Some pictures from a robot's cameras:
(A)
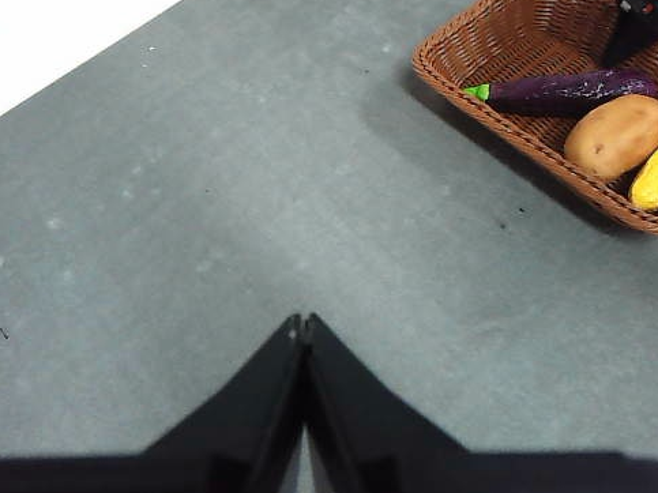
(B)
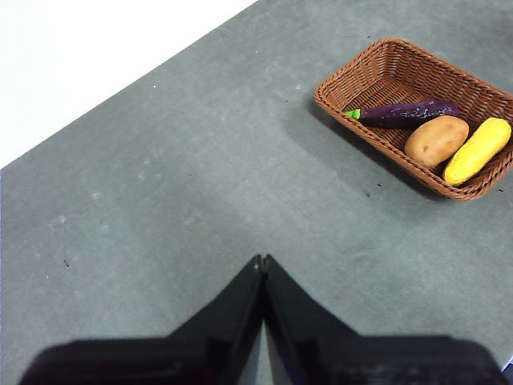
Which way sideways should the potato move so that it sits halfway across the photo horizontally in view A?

Left.

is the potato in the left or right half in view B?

Right.

